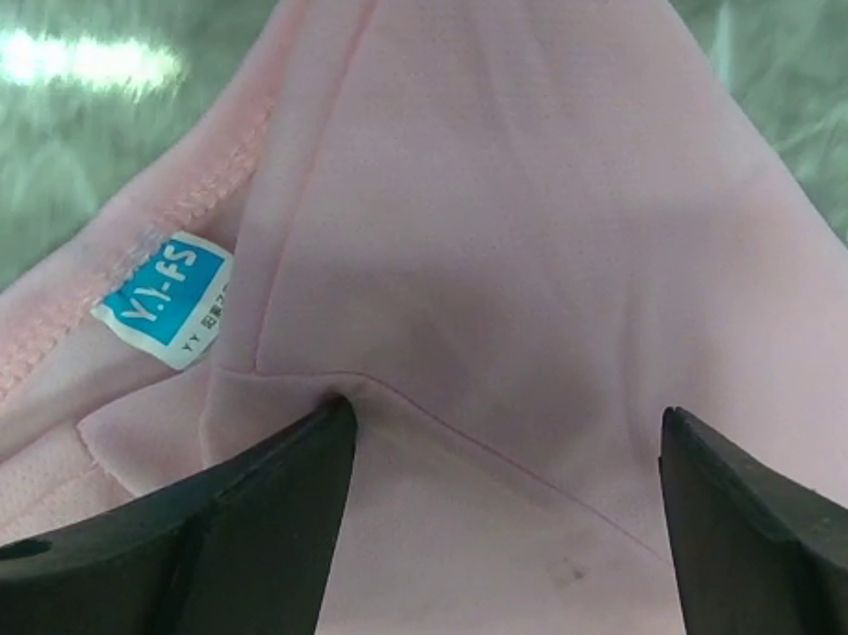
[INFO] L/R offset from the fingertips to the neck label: Left: 0.060 m.
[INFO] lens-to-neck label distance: 0.131 m.
